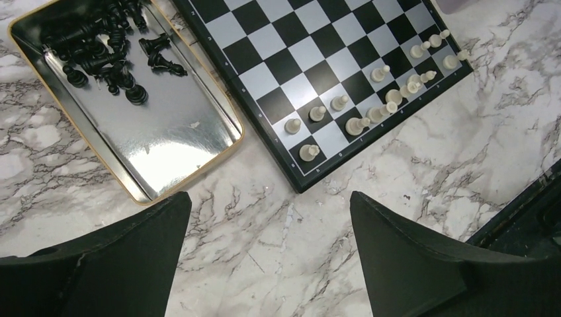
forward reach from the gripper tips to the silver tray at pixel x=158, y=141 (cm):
12.4
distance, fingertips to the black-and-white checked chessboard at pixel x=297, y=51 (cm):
22.2
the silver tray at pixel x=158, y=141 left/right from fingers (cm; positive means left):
12.0
